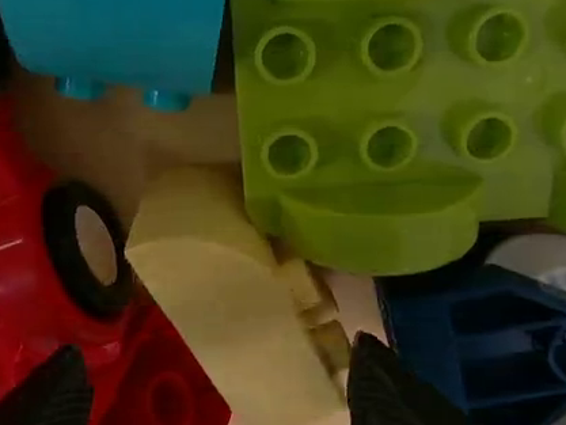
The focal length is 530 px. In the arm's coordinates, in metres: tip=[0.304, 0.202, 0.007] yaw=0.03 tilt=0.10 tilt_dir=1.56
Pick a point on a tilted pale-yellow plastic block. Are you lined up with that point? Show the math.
Tilted pale-yellow plastic block: at (231, 319)
Where the gripper would land: (217, 367)
Offset right in the picture ≈ 0.002 m
Offset up in the picture ≈ 0.011 m
Picture right, in the arm's axes = (cos(yaw), sin(yaw)) = (cos(0.03), sin(0.03)) = (1.000, 0.030)
Picture up, in the arm's axes = (-sin(yaw), cos(yaw)) = (-0.030, 1.000)
Move = offset right * picture right + offset up * picture up = 0.002 * (1.000, 0.030) + 0.011 * (-0.030, 1.000) = (0.002, 0.011) m
Goal = tip + move = (0.304, 0.202) + (0.002, 0.011) = (0.306, 0.213) m
Distance to move = sqrt(0.002^2 + 0.011^2) = 0.011 m
Lined up (within 0.02 m)? 0.011 < 0.02, so yes
